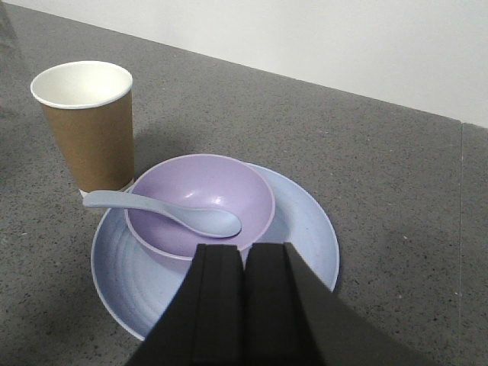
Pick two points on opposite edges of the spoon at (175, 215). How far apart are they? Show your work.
Actual span ~ 15.3 cm
Edge pixels: (83, 199), (241, 227)
Span in pixels = sqrt((241 - 83)**2 + (227 - 199)**2) = 160 px
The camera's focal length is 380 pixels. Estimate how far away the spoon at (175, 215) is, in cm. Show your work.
Distance = focal length * actual span / span in pixels = 380 * 15.3 / 160 = 36.3 cm
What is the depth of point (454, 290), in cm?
36.2
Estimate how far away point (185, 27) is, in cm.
72.6
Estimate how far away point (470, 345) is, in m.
0.321
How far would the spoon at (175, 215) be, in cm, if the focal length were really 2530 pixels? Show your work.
Distance = focal length * actual span / span in pixels = 2530 * 15.3 / 160 = 241.9 cm
